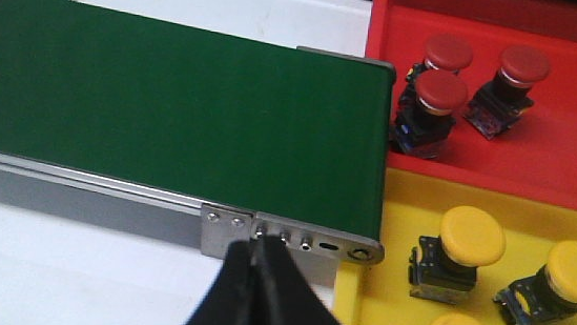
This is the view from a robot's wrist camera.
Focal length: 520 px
**gripper aperture needed for the red button @ (449,53), in millimetres? Answer in JSON.**
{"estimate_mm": 35}

**How far are the red tray @ (538,160) and the red button @ (449,53) from each other, in millimetres? Answer in JSON.**
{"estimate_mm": 128}

